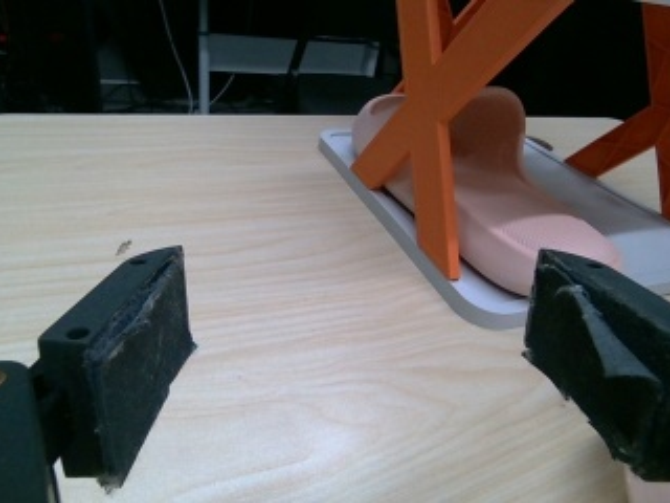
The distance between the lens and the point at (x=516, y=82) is 1.470 m.
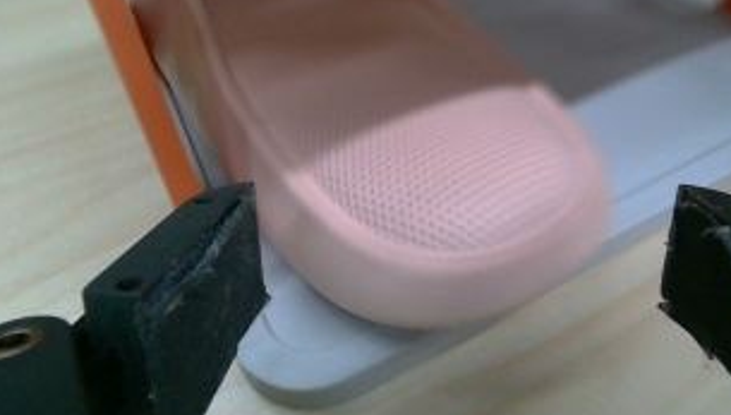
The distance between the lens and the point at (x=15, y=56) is 0.236 m.
